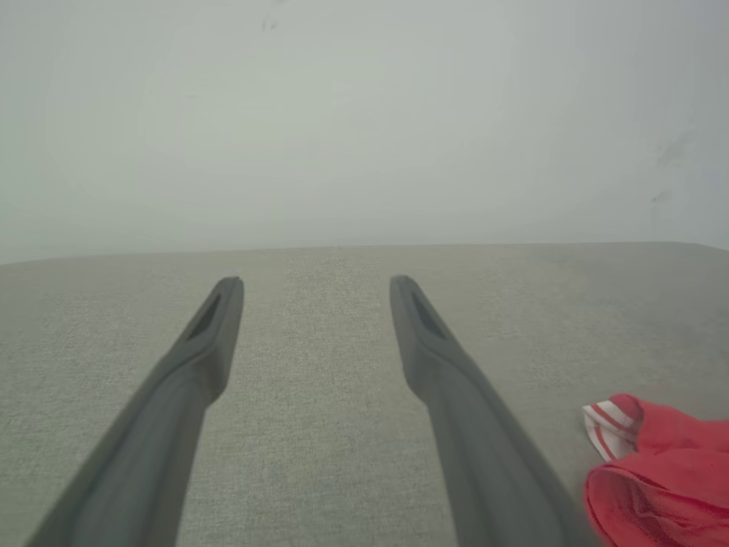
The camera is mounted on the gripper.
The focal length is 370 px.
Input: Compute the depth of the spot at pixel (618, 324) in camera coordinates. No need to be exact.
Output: 14 inches
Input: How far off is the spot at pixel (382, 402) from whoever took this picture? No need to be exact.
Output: 10 inches
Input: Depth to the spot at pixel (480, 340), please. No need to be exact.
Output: 13 inches
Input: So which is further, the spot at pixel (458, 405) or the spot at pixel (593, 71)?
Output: the spot at pixel (593, 71)
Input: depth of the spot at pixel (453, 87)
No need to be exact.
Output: 22 inches
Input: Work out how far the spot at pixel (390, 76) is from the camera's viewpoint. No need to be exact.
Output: 21 inches
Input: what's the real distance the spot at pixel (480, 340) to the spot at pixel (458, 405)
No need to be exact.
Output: 11 inches
